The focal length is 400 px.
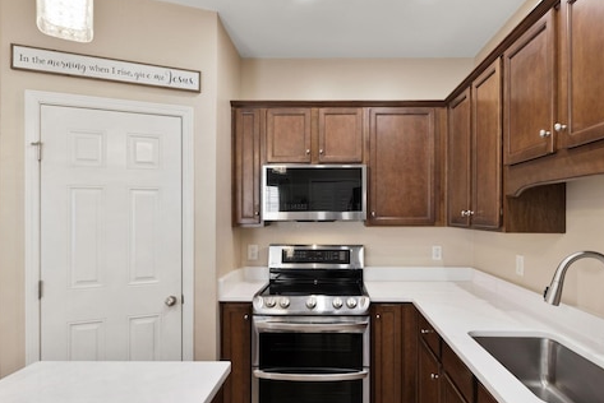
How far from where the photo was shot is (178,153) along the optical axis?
8.36 feet

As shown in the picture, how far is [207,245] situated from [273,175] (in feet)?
2.41

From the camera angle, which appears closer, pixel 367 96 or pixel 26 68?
pixel 26 68

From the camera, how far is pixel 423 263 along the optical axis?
10.6 feet

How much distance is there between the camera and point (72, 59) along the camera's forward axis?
2.36 m

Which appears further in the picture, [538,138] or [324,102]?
[324,102]

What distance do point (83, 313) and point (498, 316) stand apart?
7.56 feet

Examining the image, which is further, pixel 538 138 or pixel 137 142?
pixel 137 142

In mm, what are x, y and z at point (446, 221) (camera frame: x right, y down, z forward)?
(1088, 151, 2919)

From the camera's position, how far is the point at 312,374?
8.26ft

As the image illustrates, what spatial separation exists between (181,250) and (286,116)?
1.25 meters

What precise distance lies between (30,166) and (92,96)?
1.67 feet

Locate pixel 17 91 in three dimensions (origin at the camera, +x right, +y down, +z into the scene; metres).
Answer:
(-1.51, -0.58, 2.28)

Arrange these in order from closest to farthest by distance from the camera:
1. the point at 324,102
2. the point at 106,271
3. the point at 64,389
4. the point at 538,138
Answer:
the point at 64,389 < the point at 538,138 < the point at 106,271 < the point at 324,102

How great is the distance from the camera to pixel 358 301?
256 centimetres

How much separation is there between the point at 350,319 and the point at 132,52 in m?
2.11

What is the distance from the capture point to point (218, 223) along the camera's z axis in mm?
2653

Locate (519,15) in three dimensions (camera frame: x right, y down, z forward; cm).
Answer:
(136, -115, 244)

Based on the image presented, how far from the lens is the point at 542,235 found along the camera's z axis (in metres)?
2.11

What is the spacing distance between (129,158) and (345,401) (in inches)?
79.5

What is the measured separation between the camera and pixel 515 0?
2.36 metres

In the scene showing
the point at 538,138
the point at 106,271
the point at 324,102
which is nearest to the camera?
the point at 538,138

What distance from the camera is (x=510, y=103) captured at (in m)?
1.82
